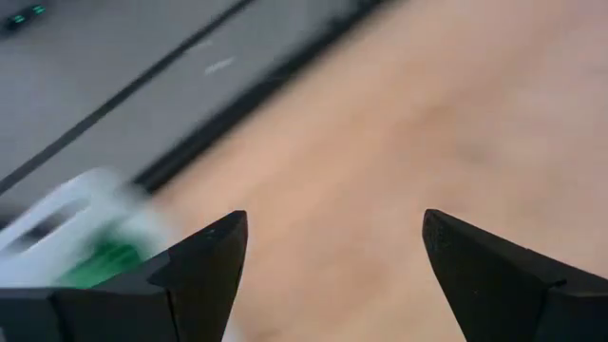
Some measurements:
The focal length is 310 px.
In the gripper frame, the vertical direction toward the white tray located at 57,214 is down.
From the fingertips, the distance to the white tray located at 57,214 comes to 10.7 inches.
